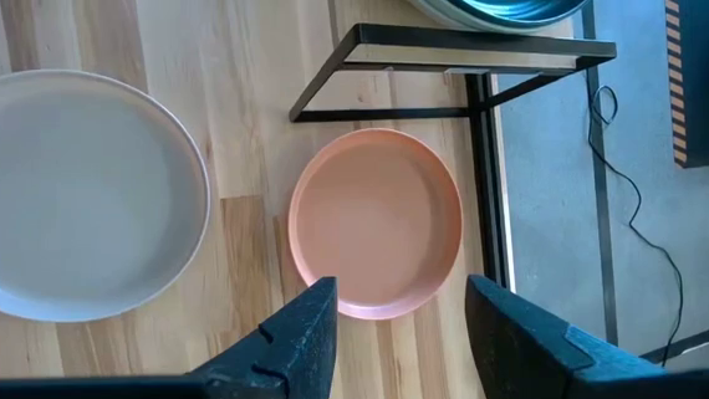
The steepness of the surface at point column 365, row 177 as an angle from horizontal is 1 degree.
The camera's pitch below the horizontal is 68 degrees.
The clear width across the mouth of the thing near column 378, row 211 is 17 centimeters.
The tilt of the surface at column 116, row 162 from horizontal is 1 degree.
